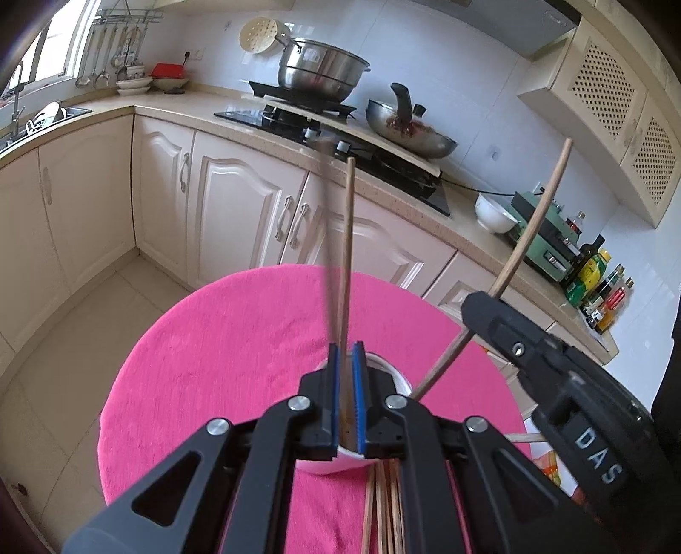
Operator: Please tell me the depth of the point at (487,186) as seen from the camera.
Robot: 91.9cm.
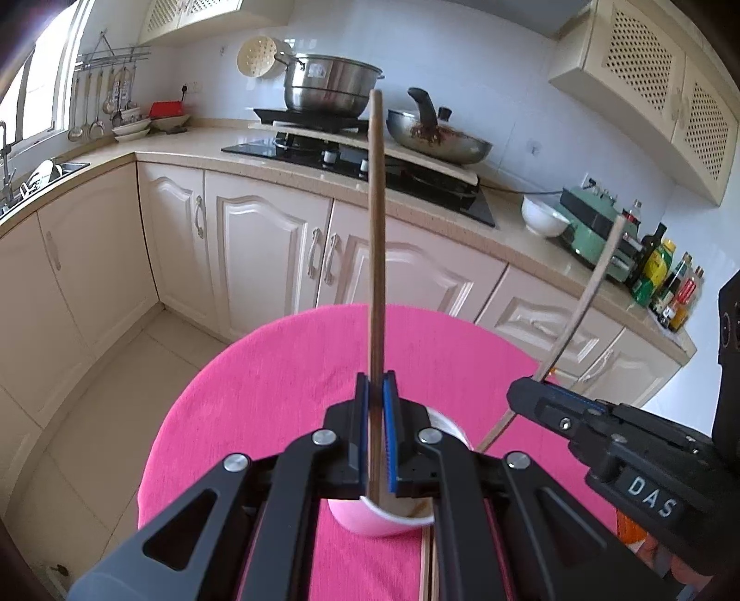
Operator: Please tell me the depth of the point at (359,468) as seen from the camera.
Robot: 6.7cm.
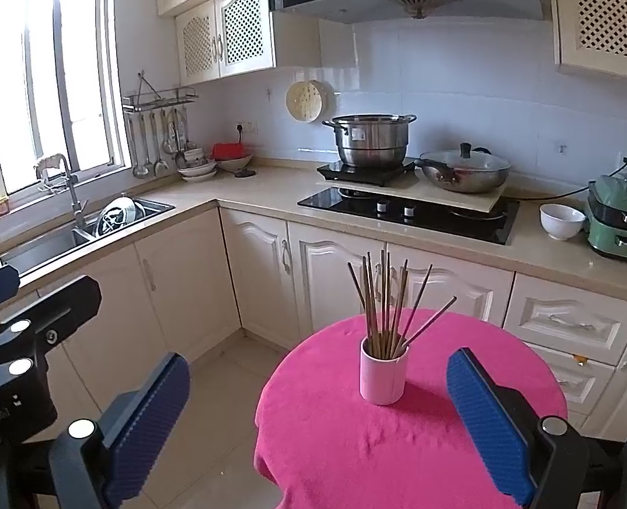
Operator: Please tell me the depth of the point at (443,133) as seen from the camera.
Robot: 135.2cm.
